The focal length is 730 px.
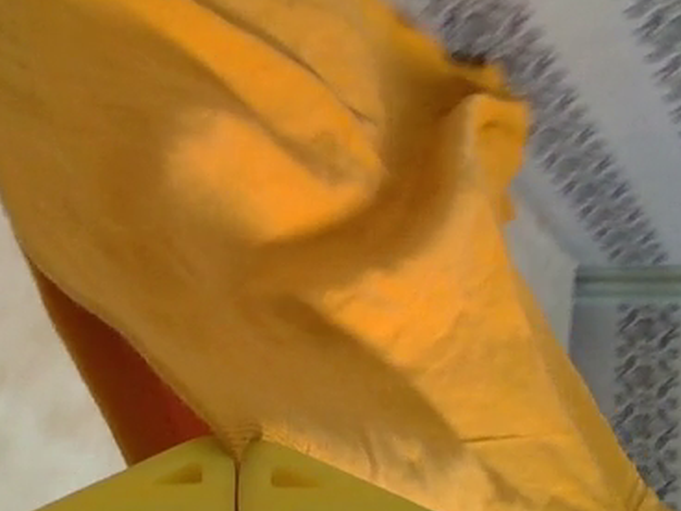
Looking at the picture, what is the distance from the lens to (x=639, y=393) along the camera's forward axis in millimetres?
947

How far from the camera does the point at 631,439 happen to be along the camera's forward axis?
36.64 inches

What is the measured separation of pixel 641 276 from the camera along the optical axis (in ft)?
3.203

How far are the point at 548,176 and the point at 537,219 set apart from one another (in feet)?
0.273

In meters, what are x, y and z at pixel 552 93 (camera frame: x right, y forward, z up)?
(0.185, 0.667, 0.144)

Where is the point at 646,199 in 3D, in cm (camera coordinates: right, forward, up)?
(32.0, 81.8, 6.1)

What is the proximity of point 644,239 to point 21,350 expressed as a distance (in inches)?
30.34

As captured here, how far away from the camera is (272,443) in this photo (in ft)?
0.296

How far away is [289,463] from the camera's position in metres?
0.085

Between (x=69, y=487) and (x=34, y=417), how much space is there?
0.040 metres

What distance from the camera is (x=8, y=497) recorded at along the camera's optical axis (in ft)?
1.010

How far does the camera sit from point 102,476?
35.2 cm

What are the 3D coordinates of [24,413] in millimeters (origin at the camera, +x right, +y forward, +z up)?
(-142, 316, -72)

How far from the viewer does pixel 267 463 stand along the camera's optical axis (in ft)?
0.278

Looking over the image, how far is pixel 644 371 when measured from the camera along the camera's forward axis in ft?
3.134

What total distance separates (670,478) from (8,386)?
0.803 metres

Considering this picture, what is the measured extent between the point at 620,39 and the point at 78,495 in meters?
0.602

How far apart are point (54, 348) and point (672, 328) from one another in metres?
0.825
